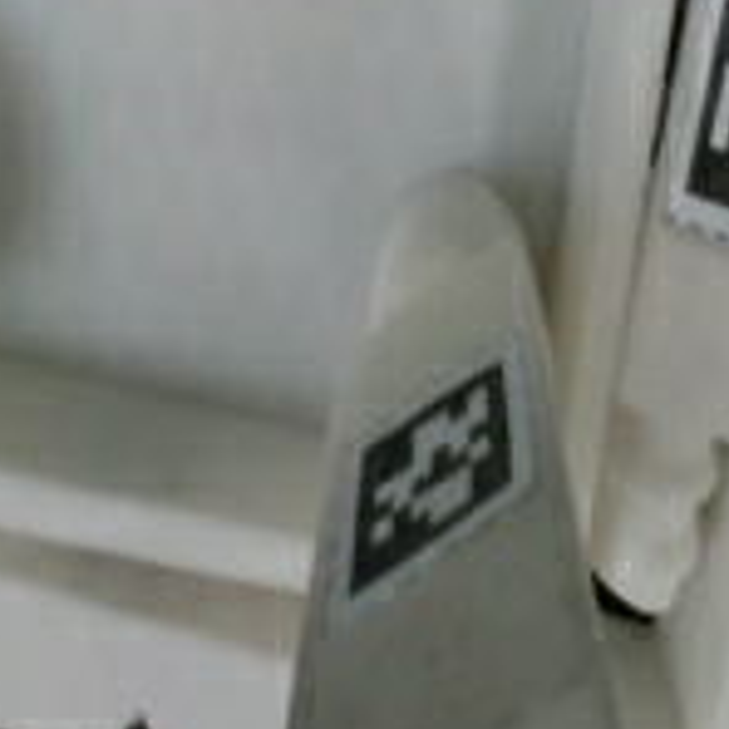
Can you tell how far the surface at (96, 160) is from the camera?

14.6 centimetres.

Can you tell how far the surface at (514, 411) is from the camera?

9.2 centimetres.

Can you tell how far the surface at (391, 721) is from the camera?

7.1 centimetres.

